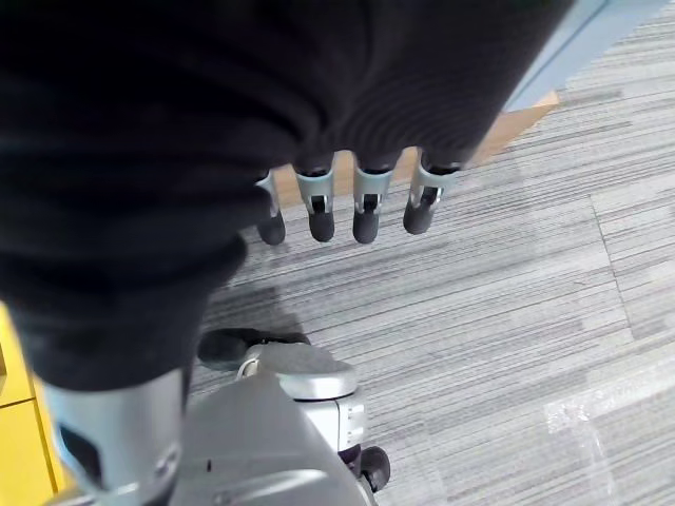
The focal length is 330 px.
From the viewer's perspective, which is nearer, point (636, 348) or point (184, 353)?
point (184, 353)

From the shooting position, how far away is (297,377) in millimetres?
297

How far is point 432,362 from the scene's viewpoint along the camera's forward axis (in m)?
0.61

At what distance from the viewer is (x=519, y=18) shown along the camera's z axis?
6.3 centimetres

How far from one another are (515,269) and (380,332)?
0.29m

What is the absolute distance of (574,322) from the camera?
642 millimetres

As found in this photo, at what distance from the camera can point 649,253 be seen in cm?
67.3

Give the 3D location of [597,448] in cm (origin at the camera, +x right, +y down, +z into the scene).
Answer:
(52.9, 34.5, 63.6)

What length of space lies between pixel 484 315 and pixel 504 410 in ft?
0.58

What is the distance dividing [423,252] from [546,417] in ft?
1.27

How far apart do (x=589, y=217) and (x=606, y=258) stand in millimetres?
89

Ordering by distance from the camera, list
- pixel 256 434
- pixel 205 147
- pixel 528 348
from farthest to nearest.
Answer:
pixel 528 348 > pixel 256 434 > pixel 205 147

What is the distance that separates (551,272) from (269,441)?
66.0 cm

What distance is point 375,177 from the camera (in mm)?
205

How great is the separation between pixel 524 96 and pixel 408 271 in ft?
1.02

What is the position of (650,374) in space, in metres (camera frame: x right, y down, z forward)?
(0.655, 0.211, 0.658)

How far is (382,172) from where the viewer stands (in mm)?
191

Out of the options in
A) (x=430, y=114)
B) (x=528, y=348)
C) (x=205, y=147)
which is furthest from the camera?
(x=528, y=348)

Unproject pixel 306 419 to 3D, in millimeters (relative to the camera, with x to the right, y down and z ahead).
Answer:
(-10, 101, 224)

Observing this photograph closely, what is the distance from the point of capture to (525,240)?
639mm

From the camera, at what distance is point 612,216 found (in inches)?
26.22

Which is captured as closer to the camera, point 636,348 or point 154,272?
point 154,272

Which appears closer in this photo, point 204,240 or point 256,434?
point 204,240
